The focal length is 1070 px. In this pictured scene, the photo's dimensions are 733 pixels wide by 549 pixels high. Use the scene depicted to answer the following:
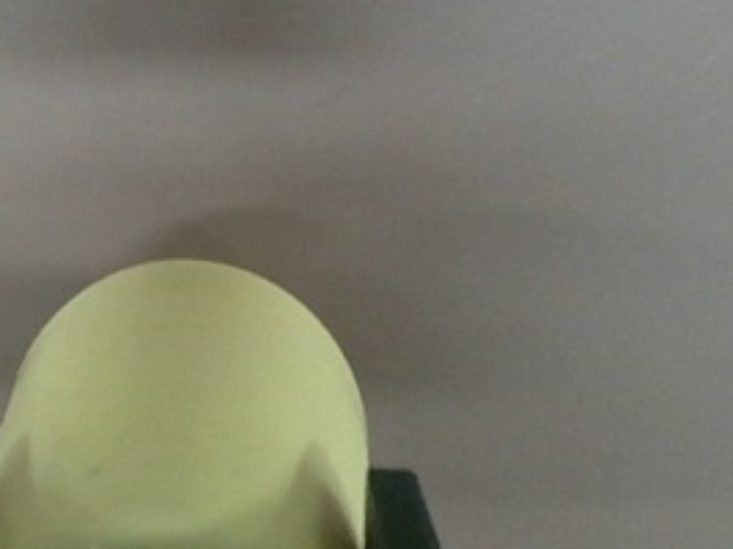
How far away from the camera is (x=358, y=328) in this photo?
0.278 metres

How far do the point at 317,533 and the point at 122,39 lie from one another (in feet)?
0.490

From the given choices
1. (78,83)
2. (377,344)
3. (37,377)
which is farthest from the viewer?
(377,344)

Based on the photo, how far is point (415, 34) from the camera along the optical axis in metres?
0.256

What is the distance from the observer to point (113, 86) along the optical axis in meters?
0.253

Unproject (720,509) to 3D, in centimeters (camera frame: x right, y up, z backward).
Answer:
(9.2, -6.1, -30.3)

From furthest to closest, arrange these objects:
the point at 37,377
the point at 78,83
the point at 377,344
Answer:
the point at 377,344 > the point at 78,83 > the point at 37,377

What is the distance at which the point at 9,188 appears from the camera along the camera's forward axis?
0.259 m

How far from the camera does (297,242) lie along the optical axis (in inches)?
10.61

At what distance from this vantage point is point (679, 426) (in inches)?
11.60

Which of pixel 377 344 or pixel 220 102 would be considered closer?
pixel 220 102

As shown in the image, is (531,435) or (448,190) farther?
(531,435)

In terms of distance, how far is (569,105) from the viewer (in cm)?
26.5

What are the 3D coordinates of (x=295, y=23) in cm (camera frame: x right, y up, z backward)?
(-1.7, 6.1, -25.2)

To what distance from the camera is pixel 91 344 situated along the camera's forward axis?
0.564 feet

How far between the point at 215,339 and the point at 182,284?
0.020 meters

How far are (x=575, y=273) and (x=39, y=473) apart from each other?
16.8 centimetres

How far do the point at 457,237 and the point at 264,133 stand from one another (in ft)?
0.181

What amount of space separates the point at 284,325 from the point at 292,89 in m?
0.086

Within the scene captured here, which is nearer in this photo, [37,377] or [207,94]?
[37,377]

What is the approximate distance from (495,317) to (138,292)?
118 millimetres

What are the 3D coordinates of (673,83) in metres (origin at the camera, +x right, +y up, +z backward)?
(0.074, 0.047, -0.265)

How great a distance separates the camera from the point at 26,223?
0.262 meters
